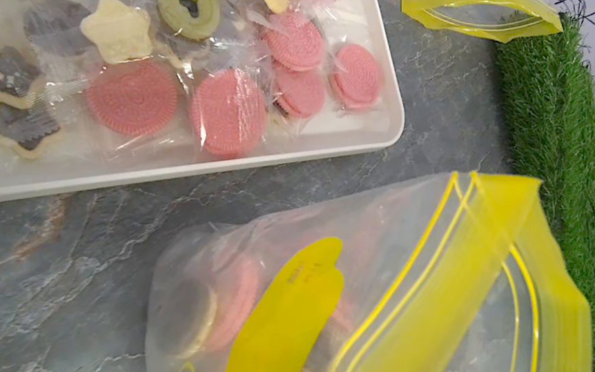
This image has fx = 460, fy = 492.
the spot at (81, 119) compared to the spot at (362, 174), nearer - the spot at (81, 119)
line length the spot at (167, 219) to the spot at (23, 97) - 0.09 m
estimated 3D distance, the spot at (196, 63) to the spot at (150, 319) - 0.13 m
